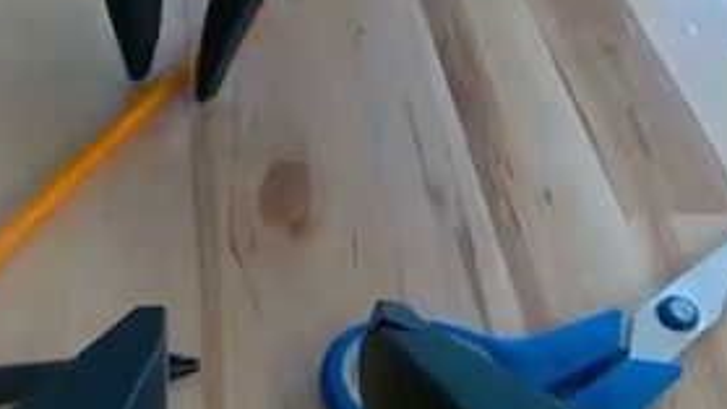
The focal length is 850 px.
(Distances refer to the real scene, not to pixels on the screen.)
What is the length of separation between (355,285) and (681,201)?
0.12 meters

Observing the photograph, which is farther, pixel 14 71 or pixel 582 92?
pixel 582 92

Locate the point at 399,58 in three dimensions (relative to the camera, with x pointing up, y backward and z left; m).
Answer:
(0.057, -0.341, -0.013)

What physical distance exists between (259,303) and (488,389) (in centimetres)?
17.4

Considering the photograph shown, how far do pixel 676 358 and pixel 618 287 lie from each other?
0.03 meters

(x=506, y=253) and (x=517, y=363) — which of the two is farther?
(x=506, y=253)

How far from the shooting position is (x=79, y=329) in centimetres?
23.3

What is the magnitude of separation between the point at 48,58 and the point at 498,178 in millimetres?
171

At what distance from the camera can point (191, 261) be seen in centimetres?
25.8

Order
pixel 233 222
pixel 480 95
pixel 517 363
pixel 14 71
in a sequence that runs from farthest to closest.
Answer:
pixel 480 95 > pixel 14 71 > pixel 233 222 > pixel 517 363

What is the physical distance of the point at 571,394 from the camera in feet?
0.80

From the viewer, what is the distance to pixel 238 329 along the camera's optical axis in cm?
24.5

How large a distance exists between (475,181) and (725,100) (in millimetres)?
117

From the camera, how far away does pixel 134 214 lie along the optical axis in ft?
0.87

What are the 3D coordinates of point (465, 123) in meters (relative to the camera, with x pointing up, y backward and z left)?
(0.029, -0.321, -0.035)

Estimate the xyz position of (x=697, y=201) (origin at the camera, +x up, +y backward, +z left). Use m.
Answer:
(0.001, -0.314, -0.111)

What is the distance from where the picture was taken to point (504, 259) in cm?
28.1

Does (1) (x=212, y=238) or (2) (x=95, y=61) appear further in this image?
(2) (x=95, y=61)

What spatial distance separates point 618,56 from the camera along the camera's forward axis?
364 mm

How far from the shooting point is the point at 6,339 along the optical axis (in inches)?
8.92

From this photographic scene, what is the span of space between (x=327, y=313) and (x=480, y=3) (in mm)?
178

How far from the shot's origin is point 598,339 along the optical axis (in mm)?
252

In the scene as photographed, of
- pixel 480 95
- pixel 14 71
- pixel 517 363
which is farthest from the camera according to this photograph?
pixel 480 95
